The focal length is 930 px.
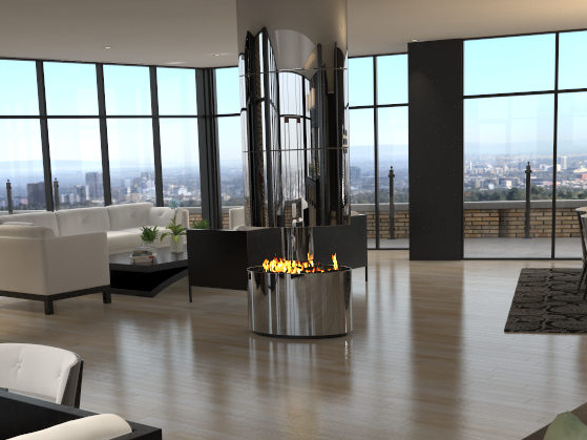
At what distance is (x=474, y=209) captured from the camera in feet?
39.5

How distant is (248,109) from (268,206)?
774 millimetres

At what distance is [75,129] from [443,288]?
212 inches

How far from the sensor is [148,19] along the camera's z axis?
8.78 meters

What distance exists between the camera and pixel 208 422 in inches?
201

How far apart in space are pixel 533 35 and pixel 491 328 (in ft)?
17.3

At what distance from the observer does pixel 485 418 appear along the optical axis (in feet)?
16.7

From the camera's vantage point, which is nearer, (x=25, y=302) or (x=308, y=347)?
(x=308, y=347)

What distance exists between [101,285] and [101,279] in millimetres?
54

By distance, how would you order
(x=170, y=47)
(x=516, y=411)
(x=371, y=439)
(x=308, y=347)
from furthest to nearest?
1. (x=170, y=47)
2. (x=308, y=347)
3. (x=516, y=411)
4. (x=371, y=439)

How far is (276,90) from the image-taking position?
7.22 metres

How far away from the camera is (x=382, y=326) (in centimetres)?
780

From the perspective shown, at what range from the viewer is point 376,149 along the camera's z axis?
13.5m

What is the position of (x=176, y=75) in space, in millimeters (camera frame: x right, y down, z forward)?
(-1701, -2092, 13650)

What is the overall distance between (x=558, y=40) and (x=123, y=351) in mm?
7033

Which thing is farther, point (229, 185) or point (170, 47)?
point (229, 185)

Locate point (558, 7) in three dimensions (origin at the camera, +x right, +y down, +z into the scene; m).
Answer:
(2.56, -2.04, 9.55)

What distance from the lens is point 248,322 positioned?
320 inches

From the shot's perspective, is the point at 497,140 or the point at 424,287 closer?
the point at 424,287

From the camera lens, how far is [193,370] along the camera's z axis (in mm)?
6378

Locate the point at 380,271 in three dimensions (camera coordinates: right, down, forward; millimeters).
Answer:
(1041, 625, 11240)

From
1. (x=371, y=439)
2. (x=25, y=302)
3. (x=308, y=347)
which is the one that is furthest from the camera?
(x=25, y=302)

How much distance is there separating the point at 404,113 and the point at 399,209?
133 cm
